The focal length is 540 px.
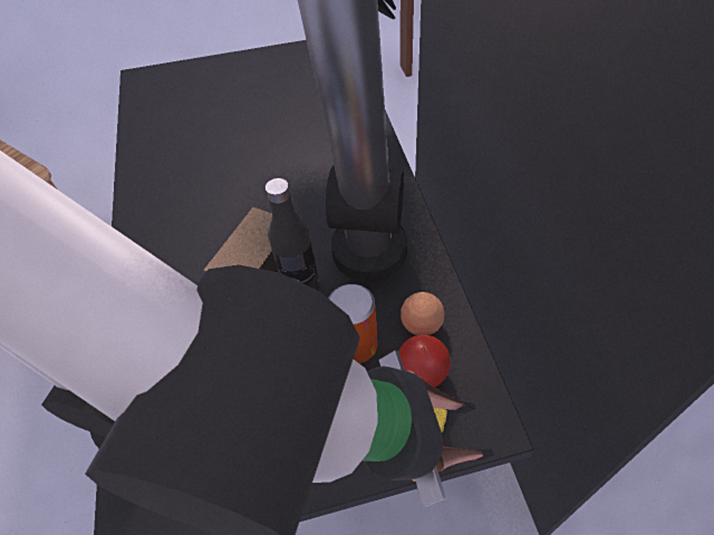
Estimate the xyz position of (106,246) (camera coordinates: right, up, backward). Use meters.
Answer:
(-0.122, 0.010, -0.268)

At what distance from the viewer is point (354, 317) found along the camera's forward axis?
0.718 meters

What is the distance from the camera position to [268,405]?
23.9cm

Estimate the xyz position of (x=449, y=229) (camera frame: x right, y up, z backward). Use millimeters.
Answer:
(273, 114, -1579)

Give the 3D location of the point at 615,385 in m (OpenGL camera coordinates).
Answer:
(0.409, -0.186, -0.835)

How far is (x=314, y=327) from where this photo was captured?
0.267 meters

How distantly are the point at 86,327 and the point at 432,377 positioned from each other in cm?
54.9

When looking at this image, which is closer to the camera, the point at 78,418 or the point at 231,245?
the point at 78,418

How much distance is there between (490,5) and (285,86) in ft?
1.636

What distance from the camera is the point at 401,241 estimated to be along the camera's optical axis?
90.5 cm

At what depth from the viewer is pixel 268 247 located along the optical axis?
89.6 centimetres

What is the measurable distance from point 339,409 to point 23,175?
201 mm

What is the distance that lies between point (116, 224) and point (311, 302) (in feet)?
2.830

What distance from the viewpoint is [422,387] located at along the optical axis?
390 millimetres

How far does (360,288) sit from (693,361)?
0.428 m

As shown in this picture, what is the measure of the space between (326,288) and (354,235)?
0.106m

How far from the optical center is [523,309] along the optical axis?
114.2 centimetres

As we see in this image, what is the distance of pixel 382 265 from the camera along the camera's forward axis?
876 mm

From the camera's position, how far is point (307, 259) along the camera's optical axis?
32.14 inches
